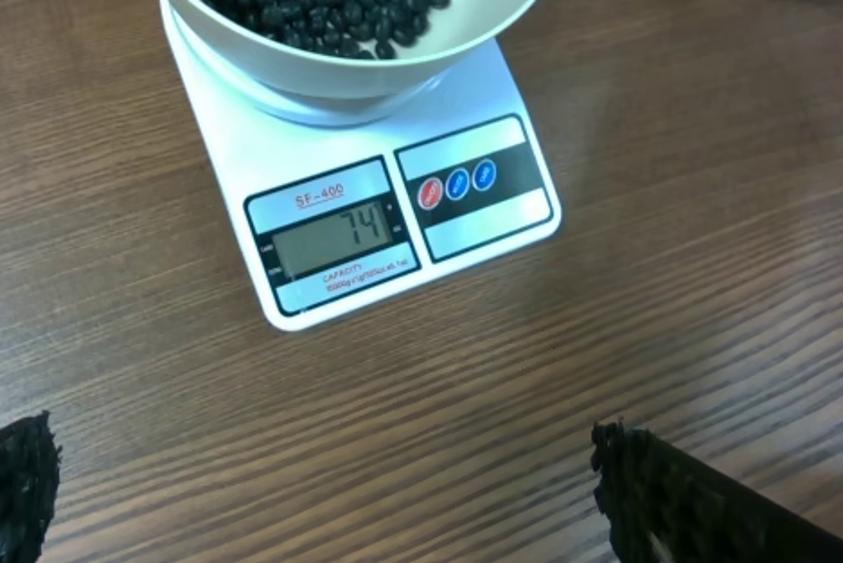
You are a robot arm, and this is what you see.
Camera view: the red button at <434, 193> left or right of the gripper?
Right.
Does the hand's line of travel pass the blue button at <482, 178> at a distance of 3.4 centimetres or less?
No.
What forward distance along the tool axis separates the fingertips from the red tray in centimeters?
I can't find the red tray in this picture.
